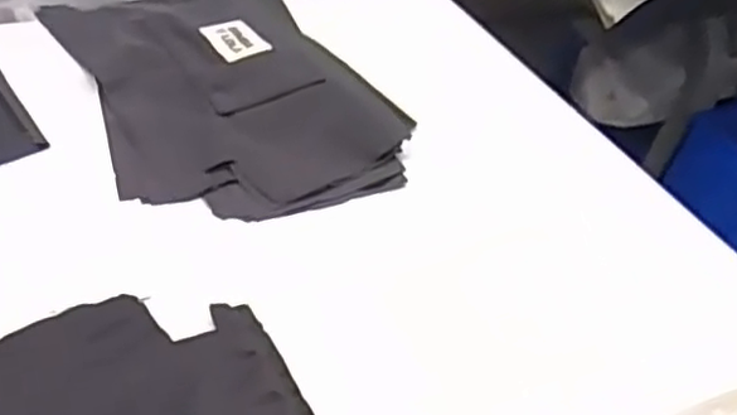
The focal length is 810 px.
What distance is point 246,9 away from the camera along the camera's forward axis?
0.62 m

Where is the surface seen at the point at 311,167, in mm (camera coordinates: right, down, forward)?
(-37, -25, 507)

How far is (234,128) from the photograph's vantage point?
520 millimetres

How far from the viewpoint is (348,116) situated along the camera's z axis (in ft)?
1.78

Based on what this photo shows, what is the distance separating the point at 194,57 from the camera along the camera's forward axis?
1.847ft

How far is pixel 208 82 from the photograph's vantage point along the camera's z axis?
0.55 meters

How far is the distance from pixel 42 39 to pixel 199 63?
12.1cm

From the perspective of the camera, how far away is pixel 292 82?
1.813ft

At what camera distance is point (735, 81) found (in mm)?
1330

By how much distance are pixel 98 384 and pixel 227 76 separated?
0.26m

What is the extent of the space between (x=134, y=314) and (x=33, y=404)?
0.235ft

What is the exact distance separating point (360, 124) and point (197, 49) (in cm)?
13.1

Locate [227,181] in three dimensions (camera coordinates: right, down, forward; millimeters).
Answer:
(-87, -16, 489)

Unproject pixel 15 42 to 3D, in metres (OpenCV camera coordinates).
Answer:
(-0.256, -0.121, 0.566)

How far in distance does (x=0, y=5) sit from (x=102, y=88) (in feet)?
0.88

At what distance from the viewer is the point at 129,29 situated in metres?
0.59

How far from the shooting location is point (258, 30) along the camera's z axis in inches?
23.22

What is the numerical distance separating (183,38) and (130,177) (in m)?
0.14
